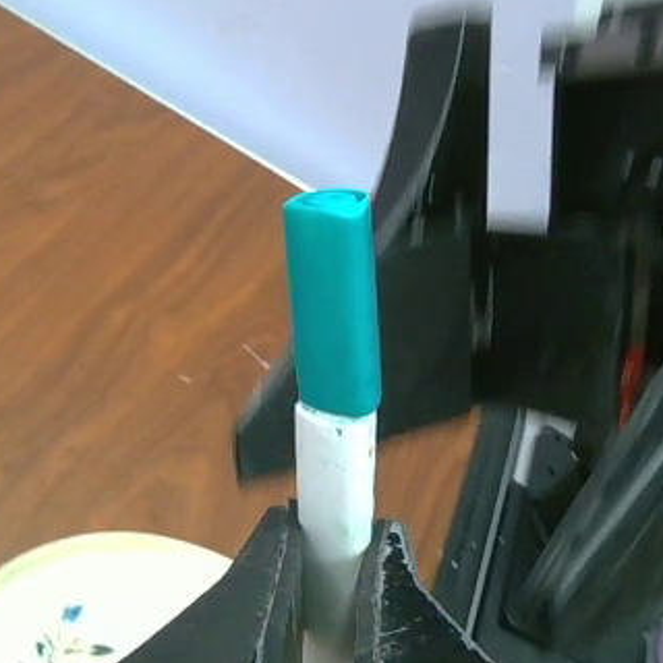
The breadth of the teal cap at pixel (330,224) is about 0.5 inches.
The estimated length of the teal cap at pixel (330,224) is 1.3 inches.
